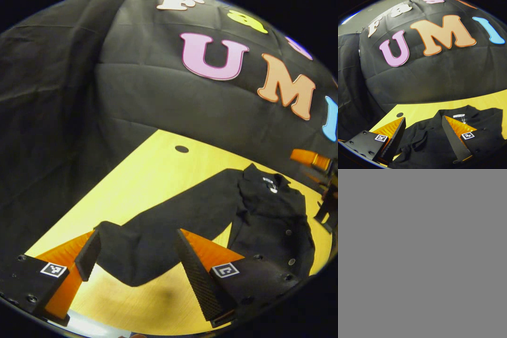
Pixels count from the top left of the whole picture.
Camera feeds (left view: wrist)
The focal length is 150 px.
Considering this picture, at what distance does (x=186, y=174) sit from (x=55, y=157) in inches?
20.45

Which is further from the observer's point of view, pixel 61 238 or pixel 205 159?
pixel 205 159

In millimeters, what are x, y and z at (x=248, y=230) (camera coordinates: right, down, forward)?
(176, 143, 260)

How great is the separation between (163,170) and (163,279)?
11.26 inches

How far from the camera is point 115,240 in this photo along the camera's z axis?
19.4cm

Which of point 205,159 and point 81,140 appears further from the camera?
point 81,140

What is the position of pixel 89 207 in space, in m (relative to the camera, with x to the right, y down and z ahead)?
(-0.142, 0.081, 0.235)

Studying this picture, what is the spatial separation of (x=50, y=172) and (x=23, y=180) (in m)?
0.14

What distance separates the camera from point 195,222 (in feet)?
0.89

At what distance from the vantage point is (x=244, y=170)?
497 millimetres

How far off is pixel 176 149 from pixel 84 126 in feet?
1.61

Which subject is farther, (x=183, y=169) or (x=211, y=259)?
(x=183, y=169)

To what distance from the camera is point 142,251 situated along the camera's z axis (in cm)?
19.6

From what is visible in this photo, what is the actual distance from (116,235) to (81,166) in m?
0.63

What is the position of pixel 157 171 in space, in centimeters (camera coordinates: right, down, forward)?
(-3.0, 0.7, 37.4)

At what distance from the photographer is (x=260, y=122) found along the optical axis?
0.57m

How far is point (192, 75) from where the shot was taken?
535mm

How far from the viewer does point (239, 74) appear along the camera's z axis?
1.565 ft

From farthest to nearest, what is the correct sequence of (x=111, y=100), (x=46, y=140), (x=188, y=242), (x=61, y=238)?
(x=111, y=100) > (x=46, y=140) > (x=61, y=238) > (x=188, y=242)

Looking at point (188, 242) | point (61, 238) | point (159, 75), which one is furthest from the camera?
point (159, 75)

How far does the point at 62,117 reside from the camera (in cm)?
45.6

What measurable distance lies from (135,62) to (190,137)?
1.646 ft

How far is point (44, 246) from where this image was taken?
13.9cm
